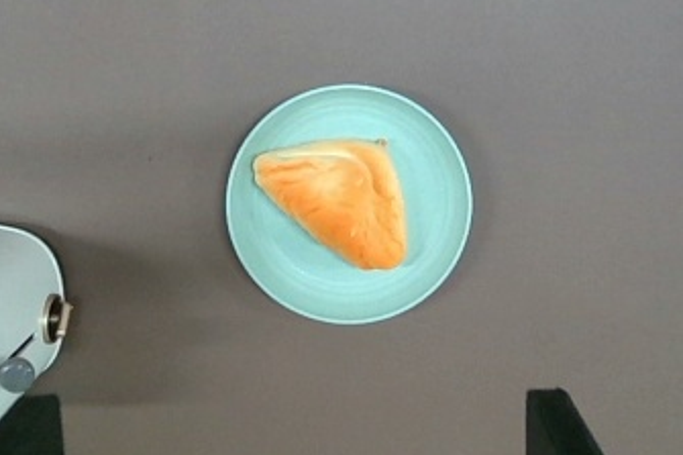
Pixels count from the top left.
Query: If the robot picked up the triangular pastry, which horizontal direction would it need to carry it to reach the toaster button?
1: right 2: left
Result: 2
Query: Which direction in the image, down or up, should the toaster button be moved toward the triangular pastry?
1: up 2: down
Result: 1
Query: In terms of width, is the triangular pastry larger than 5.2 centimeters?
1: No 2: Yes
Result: 2
